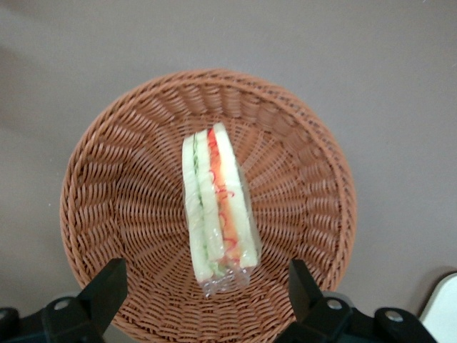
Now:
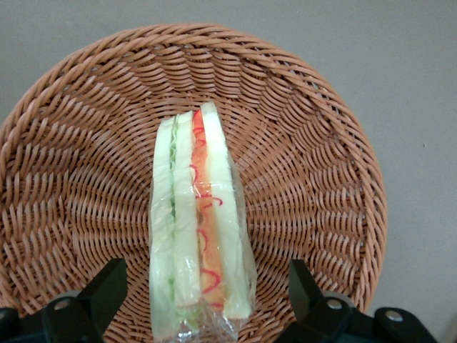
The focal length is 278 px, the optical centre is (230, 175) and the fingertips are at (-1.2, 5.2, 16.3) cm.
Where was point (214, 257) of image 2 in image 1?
[231, 229]
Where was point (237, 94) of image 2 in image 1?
[239, 114]
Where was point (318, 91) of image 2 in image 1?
[297, 111]
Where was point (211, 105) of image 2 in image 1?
[221, 125]
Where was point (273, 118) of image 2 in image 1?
[267, 130]
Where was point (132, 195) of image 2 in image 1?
[165, 195]
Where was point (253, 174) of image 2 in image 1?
[255, 173]
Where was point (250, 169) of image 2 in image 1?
[253, 170]
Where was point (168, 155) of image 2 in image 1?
[192, 164]
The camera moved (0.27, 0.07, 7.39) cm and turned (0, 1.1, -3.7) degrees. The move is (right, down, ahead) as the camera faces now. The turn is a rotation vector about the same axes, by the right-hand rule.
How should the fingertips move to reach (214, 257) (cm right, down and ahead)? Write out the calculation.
In image 1: (231, 229)
Lens distortion: small
Corrected for the turn = (231, 229) rotated by (0, -1.1, 3.7) degrees = (222, 229)
Shift in y = 229 - 257 = -28 px
Pixels from centre = 229 - 175 = 54 px
Depth = (focal length · move down - pixels from centre · move ahead) / shift = (278 · 0.07 - 54 · 7.39) / (-28) = (19.46 - 399.06) / (-28) = -379.6 / (-28) = 13.6 cm
Right of the camera = (x - centre x) · depth / focal length = (214 - 230) · 13.6 / 278 = -0.8 cm
Down from the camera = (y - centre y) · depth / focal length = (257 - 175) · 13.6 / 278 = 4.0 cm
From the fingertips = (right, down, depth) - fingertips = (-0.8, 4.0, 13.6) - (-1.2, 5.2, 16.3) = (0.4, -1.2, -2.7) cm
Between the fingers? maybe
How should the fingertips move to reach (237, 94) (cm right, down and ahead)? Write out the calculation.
In image 1: (239, 114)
Lens distortion: small
Corrected for the turn = (239, 114) rotated by (0, -1.1, 3.7) degrees = (238, 115)
Shift in y = 115 - 94 = 21 px
Pixels from centre = 115 - 175 = -60 px
Depth = (focal length · move down - pixels from centre · move ahead) / shift = (278 · 0.07 - (-60) · 7.39) / 21 = (19.46 - (-443.4)) / 21 = 462.86 / 21 = 22.0 cm
Right of the camera = (x - centre x) · depth / focal length = (237 - 230) · 22.0 / 278 = 0.6 cm
Down from the camera = (y - centre y) · depth / focal length = (94 - 175) · 22.0 / 278 = -6.4 cm
From the fingertips = (right, down, depth) - fingertips = (0.6, -6.4, 22.0) - (-1.2, 5.2, 16.3) = (1.8, -11.6, 5.7) cm
Between the fingers? no
